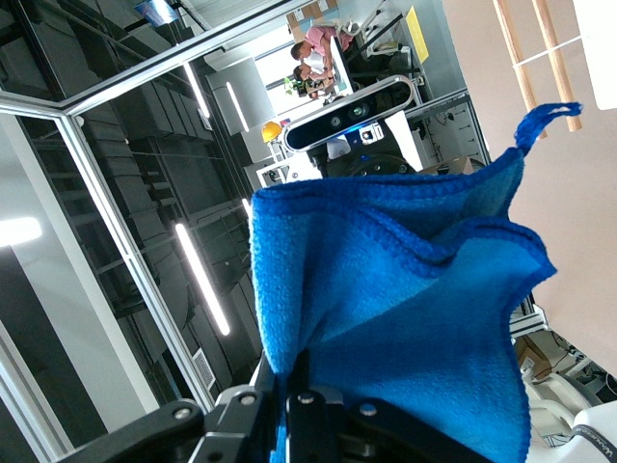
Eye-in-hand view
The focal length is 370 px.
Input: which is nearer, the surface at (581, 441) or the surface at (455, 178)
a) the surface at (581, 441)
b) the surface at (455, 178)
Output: b
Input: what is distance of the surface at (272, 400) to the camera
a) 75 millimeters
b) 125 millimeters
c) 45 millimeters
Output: b
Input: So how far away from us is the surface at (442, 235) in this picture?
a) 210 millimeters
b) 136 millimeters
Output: b
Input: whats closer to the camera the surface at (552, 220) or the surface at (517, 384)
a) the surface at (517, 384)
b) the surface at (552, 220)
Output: a
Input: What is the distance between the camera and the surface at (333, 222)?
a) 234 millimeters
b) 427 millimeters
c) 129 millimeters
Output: c
